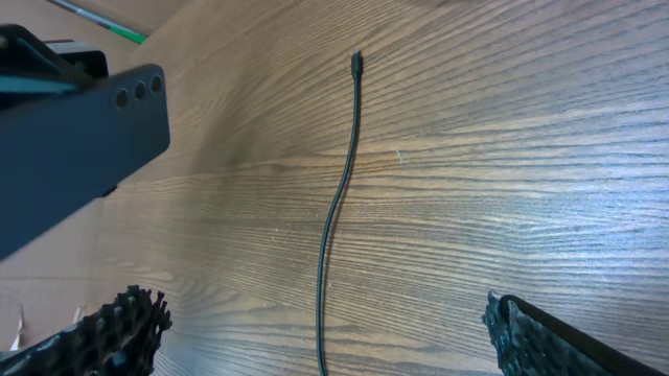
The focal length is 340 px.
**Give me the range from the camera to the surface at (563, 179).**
about 21 cm

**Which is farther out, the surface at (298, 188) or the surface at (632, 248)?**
the surface at (298, 188)

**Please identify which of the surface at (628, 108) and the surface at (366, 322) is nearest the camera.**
the surface at (628, 108)

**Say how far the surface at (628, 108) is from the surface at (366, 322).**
about 24 cm

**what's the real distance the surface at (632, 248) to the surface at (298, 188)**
about 28 cm

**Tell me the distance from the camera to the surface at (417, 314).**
about 26 cm

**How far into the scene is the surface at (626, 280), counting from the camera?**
about 18 cm

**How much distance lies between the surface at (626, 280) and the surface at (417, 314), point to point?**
about 13 cm

